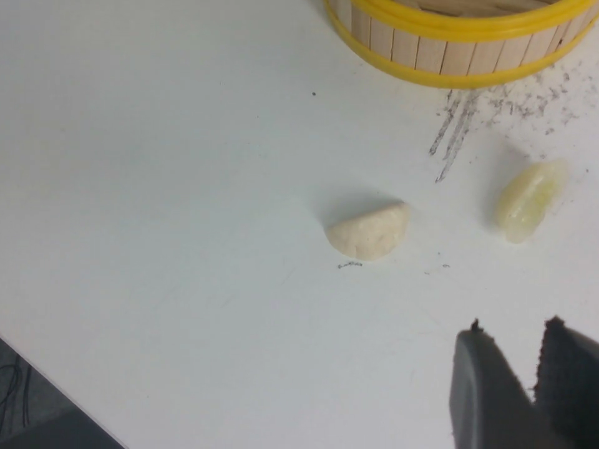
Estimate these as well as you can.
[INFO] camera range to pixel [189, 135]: 43.4 centimeters
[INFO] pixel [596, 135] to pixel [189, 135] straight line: 29.1 centimeters
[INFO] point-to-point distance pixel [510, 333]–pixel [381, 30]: 21.9 centimeters
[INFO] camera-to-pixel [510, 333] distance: 35.8 centimeters
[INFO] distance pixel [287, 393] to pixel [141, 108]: 24.8 centimeters
